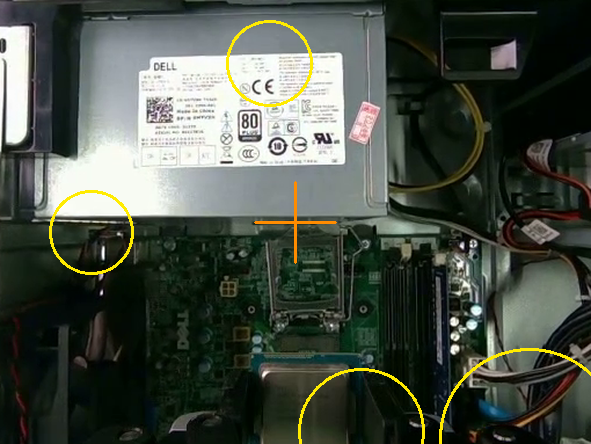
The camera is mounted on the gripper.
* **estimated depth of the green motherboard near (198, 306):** 30.9 centimeters
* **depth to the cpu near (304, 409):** 15.0 centimeters
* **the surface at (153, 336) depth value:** 30.9 centimeters
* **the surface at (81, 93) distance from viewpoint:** 17.0 centimeters
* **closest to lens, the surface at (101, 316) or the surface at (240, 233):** the surface at (101, 316)
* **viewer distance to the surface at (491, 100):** 31.9 centimeters
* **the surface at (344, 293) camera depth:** 31.0 centimeters
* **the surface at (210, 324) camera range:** 30.9 centimeters
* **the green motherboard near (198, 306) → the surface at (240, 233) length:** 5.7 centimeters
